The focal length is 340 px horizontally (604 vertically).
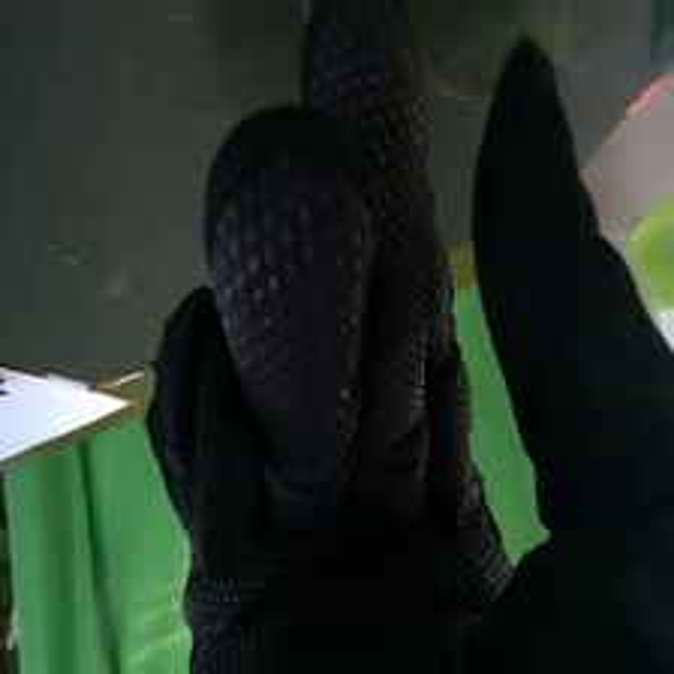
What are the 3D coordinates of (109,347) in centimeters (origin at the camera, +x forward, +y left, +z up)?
(26.5, 18.1, -0.6)

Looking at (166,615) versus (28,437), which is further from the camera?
(166,615)

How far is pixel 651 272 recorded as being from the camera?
2.213 m

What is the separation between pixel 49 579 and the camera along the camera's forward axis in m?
1.158

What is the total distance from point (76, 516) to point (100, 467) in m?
0.120

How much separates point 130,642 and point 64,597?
0.802 feet

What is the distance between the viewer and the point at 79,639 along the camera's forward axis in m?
1.149

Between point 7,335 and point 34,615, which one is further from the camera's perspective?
point 34,615

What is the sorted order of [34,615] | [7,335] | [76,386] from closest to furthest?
[7,335]
[76,386]
[34,615]

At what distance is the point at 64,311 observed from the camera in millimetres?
218

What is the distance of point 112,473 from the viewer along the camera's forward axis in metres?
1.208

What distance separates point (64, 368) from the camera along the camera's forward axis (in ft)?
0.866

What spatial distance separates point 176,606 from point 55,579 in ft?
1.350

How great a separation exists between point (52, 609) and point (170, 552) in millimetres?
391

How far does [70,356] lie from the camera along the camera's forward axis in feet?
0.841

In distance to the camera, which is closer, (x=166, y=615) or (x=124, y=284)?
(x=124, y=284)

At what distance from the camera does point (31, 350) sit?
0.233 metres

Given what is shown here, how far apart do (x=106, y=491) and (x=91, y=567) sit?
148 mm

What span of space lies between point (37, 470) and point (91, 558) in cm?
26.4

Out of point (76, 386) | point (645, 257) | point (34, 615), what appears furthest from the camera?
point (645, 257)

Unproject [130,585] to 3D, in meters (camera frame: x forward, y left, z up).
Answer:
(1.171, 0.728, -0.490)

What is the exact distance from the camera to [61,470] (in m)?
1.200

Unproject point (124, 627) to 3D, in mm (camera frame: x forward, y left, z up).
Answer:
(1156, 739, -565)
